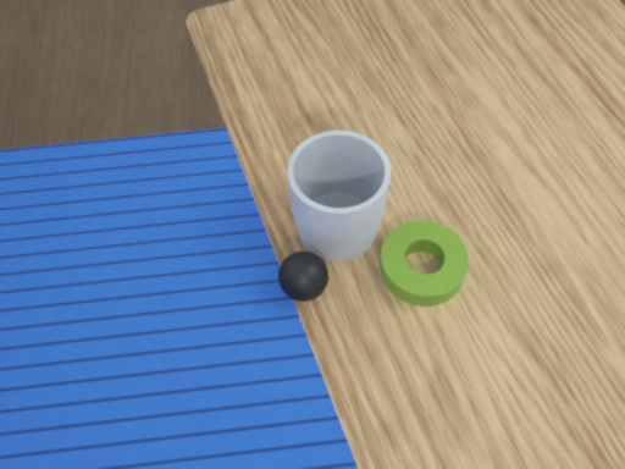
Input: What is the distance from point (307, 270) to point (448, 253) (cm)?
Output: 12
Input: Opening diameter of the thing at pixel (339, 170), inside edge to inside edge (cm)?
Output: 7
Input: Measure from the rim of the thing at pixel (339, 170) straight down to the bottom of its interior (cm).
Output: 7
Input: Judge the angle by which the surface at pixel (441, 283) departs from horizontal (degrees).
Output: 0
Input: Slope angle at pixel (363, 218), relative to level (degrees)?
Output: 89
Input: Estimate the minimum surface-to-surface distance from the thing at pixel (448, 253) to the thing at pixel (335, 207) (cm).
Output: 1
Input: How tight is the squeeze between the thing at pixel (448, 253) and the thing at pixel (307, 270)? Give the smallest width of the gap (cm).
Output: 4
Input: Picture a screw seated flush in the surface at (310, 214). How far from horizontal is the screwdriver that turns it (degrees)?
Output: 1
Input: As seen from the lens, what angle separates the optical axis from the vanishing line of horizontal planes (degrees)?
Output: 58
